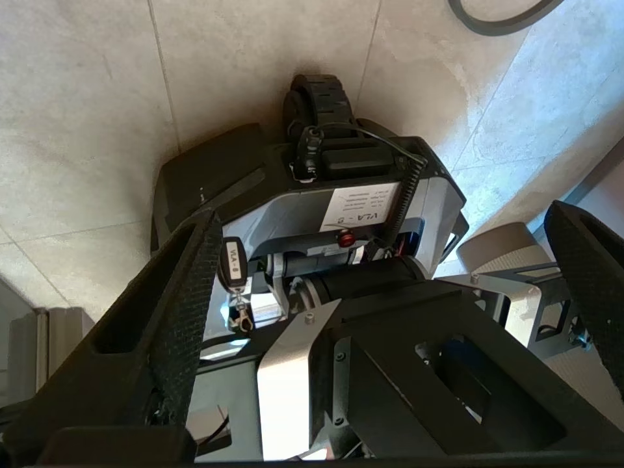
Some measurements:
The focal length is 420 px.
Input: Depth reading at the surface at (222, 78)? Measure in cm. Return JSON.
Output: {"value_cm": 61.2}
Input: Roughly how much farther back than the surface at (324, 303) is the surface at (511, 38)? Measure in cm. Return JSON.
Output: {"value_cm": 20.3}
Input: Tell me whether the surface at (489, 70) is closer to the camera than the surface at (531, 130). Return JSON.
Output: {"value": true}
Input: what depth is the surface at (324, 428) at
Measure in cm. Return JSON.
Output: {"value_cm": 45.2}
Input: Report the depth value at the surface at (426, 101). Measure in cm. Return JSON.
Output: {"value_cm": 75.6}
